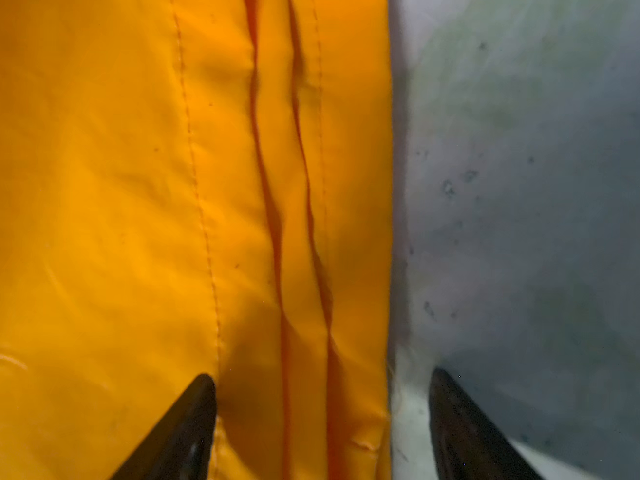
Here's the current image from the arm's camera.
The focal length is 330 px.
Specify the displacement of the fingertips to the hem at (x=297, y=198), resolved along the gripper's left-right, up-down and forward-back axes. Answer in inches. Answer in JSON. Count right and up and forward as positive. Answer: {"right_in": -0.1, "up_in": 1.8, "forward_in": 0.8}
